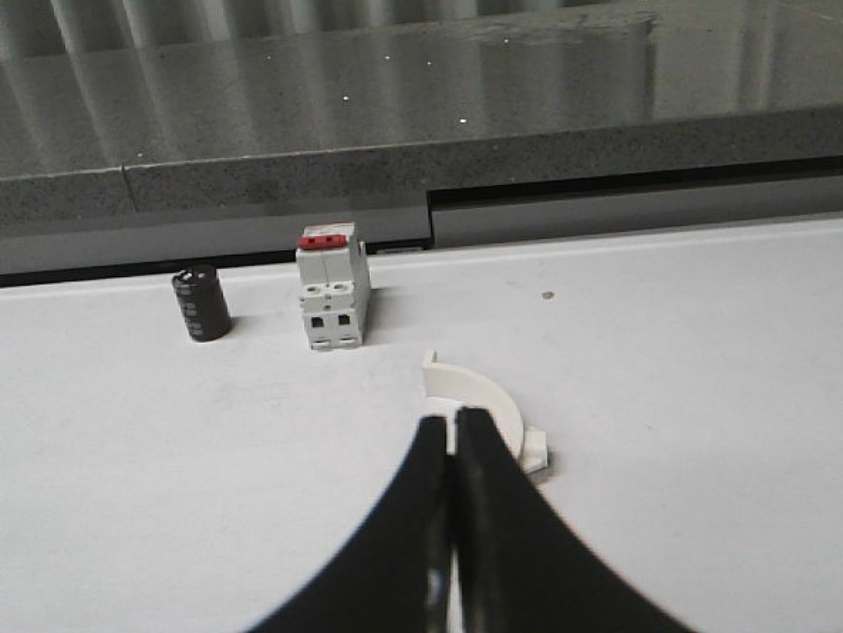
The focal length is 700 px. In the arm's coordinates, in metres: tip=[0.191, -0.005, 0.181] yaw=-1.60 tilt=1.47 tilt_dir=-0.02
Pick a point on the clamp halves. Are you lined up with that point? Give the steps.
Clamp halves: at (492, 391)
Where the gripper would land if lowered straight down: below the image
Error right in the image ≈ 0.001 m
Error up in the image ≈ 0.227 m
Image right, in the arm's axes = (cos(yaw), sin(yaw)) = (cos(-1.60), sin(-1.60)) = (-0.029, -1.000)
Image up, in the arm's axes = (-sin(yaw), cos(yaw)) = (1.000, -0.029)
Move = error right × image right + error up × image up = 0.001 × (-0.029, -1.000) + 0.227 × (1.000, -0.029) = (0.227, -0.008) m
New position = tip + move = (0.191, -0.005) + (0.227, -0.008) = (0.418, -0.013) m
Length of the move = √(0.227² + (-0.008)²) = 0.227 m
Lined up (within 0.02 m)? 0.227 ≥ 0.02, so no
